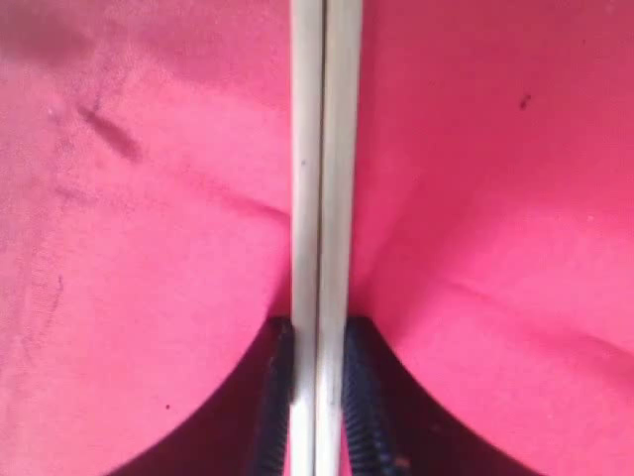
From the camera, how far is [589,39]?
0.316 ft

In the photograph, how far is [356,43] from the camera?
9.5 centimetres

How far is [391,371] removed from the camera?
90 millimetres

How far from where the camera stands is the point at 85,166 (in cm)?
10.6

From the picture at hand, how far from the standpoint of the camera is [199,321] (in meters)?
0.118

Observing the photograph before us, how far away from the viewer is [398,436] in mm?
70

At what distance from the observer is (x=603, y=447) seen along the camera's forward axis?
128mm

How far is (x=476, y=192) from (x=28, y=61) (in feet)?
0.317

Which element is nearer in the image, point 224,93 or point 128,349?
point 224,93

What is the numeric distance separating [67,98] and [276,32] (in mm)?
45

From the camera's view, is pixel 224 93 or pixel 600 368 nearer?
pixel 224 93

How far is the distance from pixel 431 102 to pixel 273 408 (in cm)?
6.6

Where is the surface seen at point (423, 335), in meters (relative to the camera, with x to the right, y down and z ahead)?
(0.026, 0.028, 0.118)

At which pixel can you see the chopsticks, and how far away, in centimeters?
(322, 149), 10.1 centimeters

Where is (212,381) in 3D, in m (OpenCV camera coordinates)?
(-0.026, 0.041, 0.123)

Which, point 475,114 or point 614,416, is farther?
point 614,416

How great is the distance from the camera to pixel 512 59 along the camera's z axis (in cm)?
9.8

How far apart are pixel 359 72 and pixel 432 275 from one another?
0.159ft
